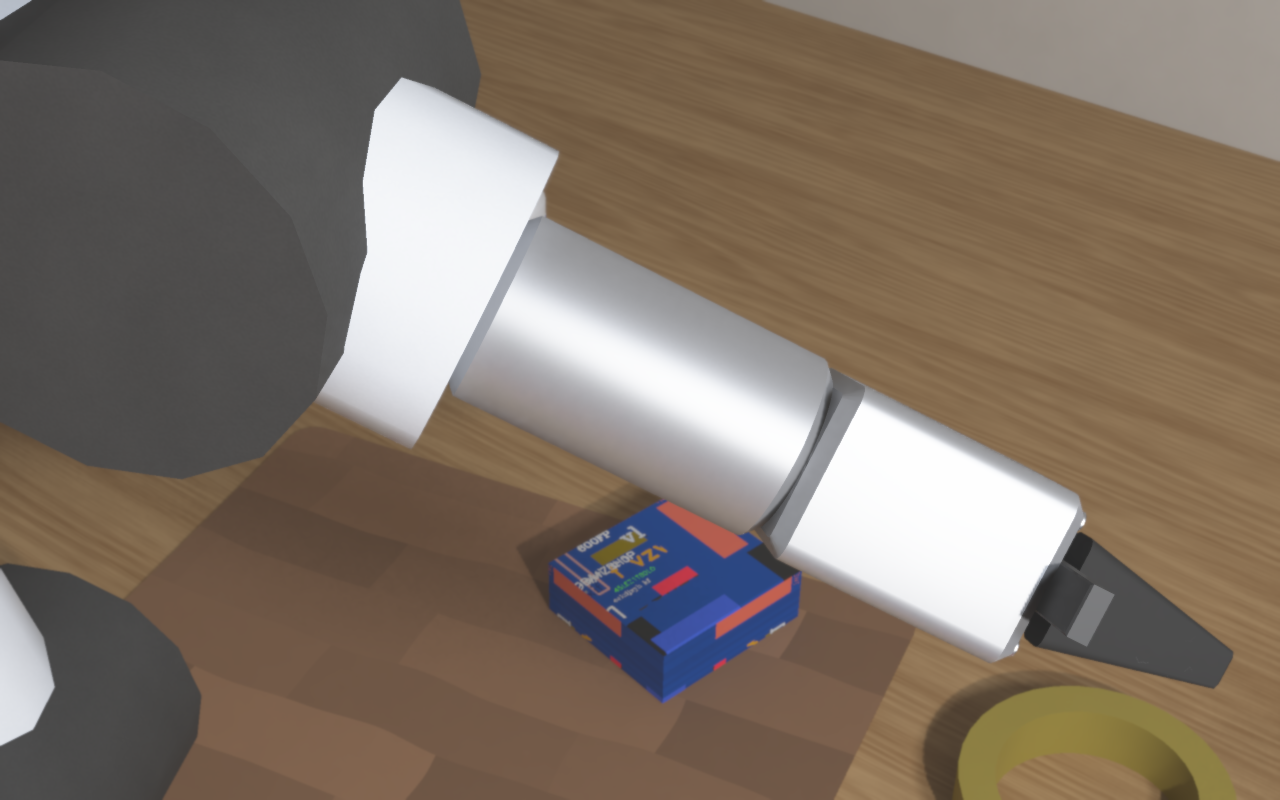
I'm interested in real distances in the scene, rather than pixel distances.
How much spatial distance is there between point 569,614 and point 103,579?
21.1 centimetres

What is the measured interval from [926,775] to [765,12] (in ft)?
2.339

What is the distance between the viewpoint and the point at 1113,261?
1.019 meters

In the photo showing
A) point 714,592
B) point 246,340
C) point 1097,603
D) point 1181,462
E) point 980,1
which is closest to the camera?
point 246,340

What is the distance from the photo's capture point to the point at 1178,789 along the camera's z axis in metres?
0.695

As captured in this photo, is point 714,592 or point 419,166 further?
point 714,592

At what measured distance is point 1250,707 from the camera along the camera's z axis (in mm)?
743

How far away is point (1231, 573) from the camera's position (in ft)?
2.654

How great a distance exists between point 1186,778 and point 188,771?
38.9 centimetres

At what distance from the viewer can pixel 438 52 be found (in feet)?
1.330

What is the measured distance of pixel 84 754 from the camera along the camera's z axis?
54.2 centimetres

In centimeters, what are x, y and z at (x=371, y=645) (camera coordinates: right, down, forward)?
(-11.5, 10.5, 76.5)

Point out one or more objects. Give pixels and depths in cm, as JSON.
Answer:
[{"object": "box", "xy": [672, 595], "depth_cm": 75.0}]

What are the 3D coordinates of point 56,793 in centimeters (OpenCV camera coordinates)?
(-17.2, 11.6, 52.8)

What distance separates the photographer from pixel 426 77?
1.306ft

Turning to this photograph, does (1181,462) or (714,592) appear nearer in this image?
(714,592)

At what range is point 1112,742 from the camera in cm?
71.3

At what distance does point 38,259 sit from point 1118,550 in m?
0.585
